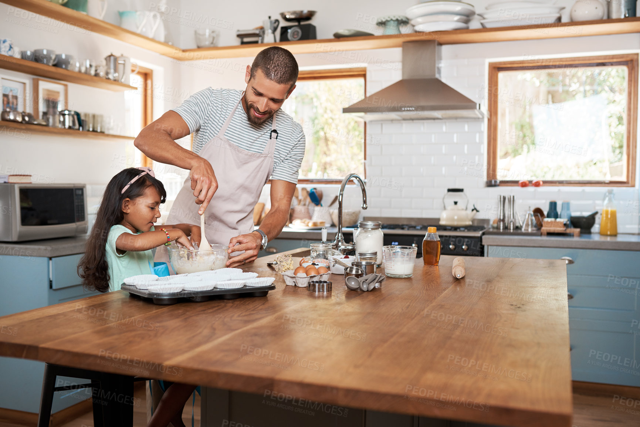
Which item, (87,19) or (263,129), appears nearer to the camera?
(263,129)

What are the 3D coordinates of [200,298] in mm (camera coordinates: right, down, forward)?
(-302, 215, 1360)

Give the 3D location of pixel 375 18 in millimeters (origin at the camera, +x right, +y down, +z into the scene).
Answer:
(457, -1594, 4402)

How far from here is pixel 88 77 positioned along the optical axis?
11.8ft

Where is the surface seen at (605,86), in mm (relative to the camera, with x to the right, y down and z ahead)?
(2138, -949, 4027)

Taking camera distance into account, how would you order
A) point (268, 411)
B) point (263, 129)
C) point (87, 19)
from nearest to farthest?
point (268, 411), point (263, 129), point (87, 19)

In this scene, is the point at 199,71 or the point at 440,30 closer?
the point at 440,30

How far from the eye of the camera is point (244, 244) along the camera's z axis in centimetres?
189

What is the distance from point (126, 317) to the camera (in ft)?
3.88

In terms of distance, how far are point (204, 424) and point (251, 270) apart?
553 mm

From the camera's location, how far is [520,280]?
1.80 metres

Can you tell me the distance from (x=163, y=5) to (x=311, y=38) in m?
1.32

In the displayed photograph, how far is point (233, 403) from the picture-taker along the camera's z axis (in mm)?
1395

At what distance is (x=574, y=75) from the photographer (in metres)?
4.09

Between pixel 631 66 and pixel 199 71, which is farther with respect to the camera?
pixel 199 71

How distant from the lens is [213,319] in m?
1.19

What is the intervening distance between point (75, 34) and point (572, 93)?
366 cm

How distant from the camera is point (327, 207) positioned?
4516mm

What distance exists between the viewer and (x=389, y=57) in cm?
437

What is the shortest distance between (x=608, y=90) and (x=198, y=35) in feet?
11.0

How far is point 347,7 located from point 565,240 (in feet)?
8.29

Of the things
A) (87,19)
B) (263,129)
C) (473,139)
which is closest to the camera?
(263,129)

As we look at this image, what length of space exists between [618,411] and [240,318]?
115 inches
